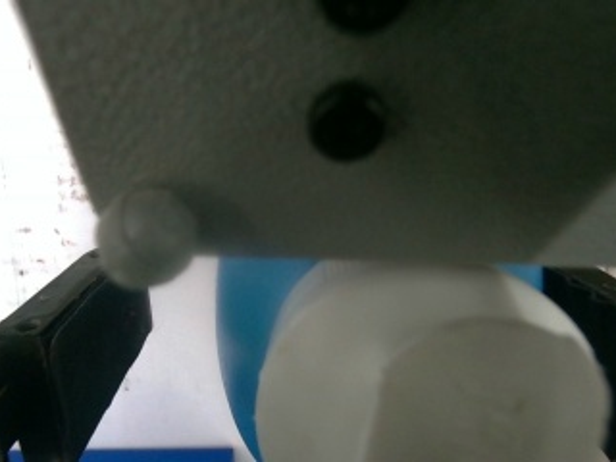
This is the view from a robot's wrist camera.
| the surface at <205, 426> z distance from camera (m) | 0.319 |
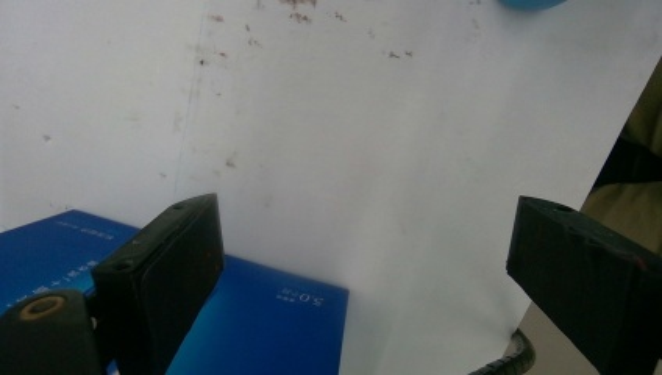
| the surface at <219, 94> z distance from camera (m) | 0.249 |
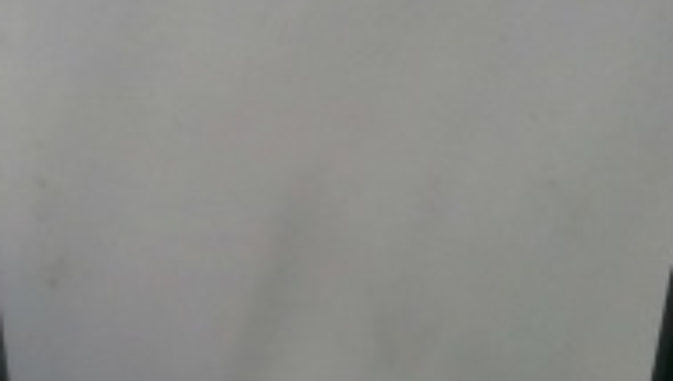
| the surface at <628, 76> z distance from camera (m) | 0.230 |
